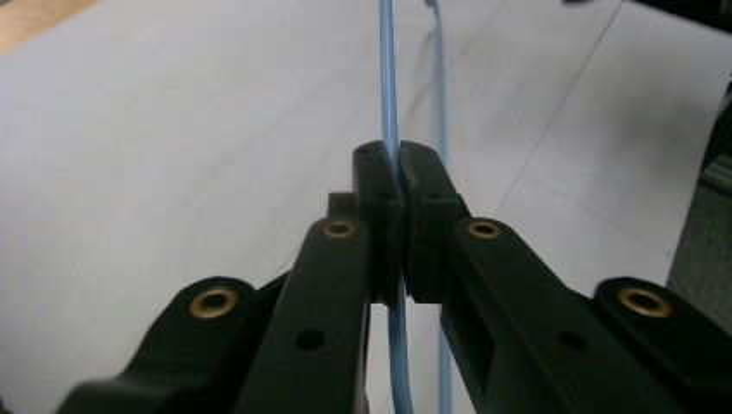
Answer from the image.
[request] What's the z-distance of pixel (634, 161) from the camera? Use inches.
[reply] That's 10.7 inches.
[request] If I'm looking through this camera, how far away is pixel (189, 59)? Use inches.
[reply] Around 12.0 inches.
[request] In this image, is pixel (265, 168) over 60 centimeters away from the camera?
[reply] no
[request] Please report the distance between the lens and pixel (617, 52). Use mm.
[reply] Somewhere near 324 millimeters.
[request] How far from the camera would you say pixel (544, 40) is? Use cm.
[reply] Pixel (544, 40) sits about 33.0 centimeters away.
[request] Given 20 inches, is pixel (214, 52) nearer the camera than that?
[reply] yes
